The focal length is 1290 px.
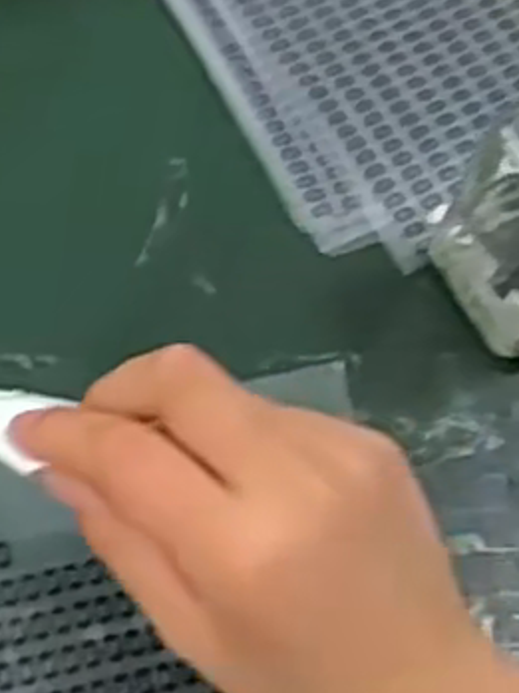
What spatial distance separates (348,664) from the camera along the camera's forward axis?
12.40 inches

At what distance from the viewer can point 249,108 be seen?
0.479 metres

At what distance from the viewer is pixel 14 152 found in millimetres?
491

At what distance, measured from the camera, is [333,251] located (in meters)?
0.460

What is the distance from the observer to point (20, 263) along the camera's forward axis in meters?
0.488

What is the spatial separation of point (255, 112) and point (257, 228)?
0.158 ft

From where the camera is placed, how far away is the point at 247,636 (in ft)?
1.042

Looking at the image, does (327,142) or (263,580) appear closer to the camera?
(263,580)

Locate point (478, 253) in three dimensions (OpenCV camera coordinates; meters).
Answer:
(0.074, -0.032, 0.443)

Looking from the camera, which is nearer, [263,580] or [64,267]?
[263,580]

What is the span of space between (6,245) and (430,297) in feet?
0.527

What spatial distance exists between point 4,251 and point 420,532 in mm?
224

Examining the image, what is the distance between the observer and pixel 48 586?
394 mm

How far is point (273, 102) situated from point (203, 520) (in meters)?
0.220

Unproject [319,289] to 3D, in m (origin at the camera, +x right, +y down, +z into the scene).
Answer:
(0.021, -0.020, 0.453)

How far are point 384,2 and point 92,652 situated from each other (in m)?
0.278

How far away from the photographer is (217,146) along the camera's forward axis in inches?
18.65

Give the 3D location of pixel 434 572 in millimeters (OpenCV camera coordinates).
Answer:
(44, 57, 335)

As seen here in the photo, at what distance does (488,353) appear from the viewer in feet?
1.491

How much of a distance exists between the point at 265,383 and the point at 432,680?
0.132 meters
